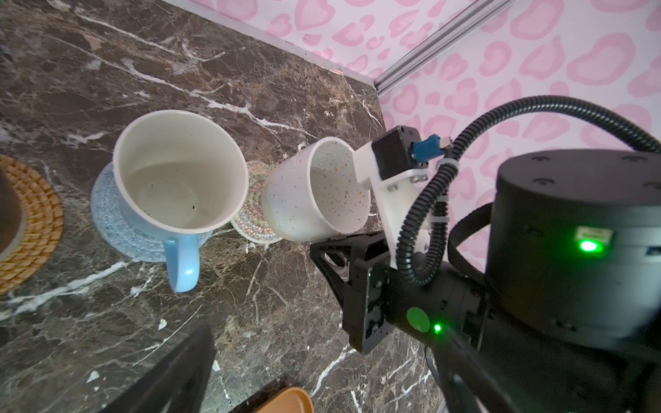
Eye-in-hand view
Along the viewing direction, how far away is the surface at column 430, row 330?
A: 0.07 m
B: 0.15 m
B: 0.15 m
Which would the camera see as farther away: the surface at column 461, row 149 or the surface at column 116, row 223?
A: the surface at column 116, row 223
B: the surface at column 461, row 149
A: the surface at column 116, row 223
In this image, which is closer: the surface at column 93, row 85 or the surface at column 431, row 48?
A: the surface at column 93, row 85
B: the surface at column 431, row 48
A: the surface at column 93, row 85
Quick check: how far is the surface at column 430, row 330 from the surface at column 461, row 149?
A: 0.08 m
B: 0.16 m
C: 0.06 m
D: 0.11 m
D: 0.11 m
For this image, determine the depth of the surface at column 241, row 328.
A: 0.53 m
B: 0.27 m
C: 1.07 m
B: 0.27 m
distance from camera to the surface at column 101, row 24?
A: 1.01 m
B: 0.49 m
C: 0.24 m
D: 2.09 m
C: 0.24 m
